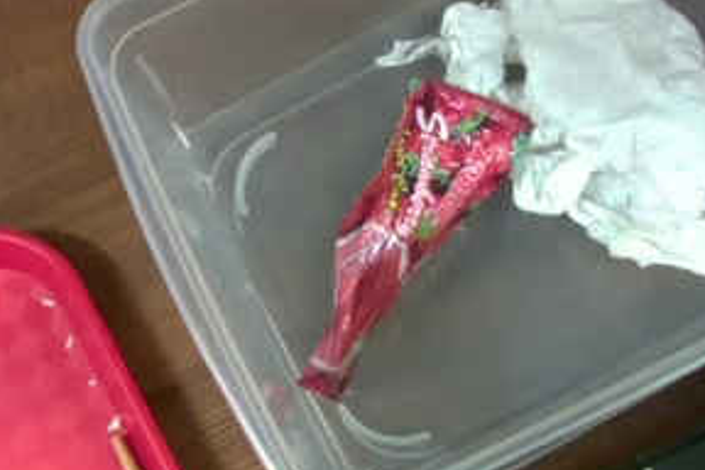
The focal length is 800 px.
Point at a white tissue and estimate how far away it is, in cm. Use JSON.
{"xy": [662, 162], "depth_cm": 27.4}
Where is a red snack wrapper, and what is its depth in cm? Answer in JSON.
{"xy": [461, 133], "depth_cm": 31.6}
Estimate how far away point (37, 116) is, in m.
0.355
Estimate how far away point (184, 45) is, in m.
0.275
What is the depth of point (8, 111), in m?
0.356
